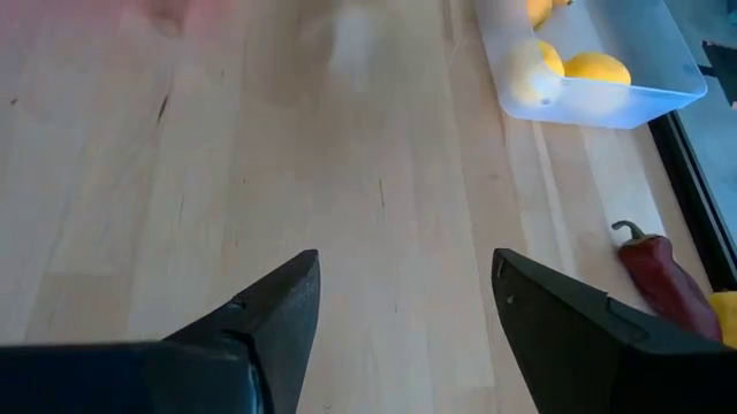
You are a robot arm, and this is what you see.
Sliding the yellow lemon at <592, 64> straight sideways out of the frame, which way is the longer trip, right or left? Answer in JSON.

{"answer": "left"}

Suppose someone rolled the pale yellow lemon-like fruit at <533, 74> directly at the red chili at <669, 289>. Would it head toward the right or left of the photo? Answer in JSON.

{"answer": "right"}

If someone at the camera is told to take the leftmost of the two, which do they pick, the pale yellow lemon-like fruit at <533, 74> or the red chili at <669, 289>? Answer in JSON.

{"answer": "the pale yellow lemon-like fruit"}

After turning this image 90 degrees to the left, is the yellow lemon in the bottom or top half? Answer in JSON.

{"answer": "top"}

